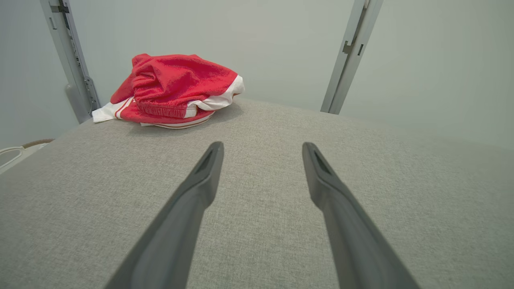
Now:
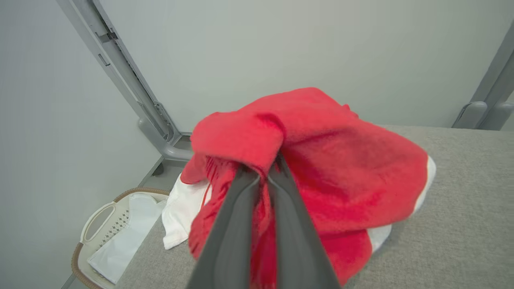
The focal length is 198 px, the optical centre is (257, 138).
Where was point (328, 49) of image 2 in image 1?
[234, 63]
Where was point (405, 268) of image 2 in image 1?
[225, 128]
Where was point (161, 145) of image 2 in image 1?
[81, 114]
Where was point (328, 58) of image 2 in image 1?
[234, 68]
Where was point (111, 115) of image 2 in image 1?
[42, 71]
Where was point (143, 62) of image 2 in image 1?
[85, 38]
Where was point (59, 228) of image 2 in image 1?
out of view
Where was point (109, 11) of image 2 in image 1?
out of view
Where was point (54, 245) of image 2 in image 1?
out of view
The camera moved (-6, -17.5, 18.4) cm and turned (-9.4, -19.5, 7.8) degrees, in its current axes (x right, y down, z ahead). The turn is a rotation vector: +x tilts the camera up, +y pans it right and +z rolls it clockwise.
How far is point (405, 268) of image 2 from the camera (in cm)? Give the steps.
In image 1: (225, 128)
Lens distortion: too large to triangulate
Depth by eye ≈ 14.7 cm
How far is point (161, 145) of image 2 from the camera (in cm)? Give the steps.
In image 1: (81, 114)
Lens distortion: too large to triangulate
Depth by eye ≈ 70.8 cm
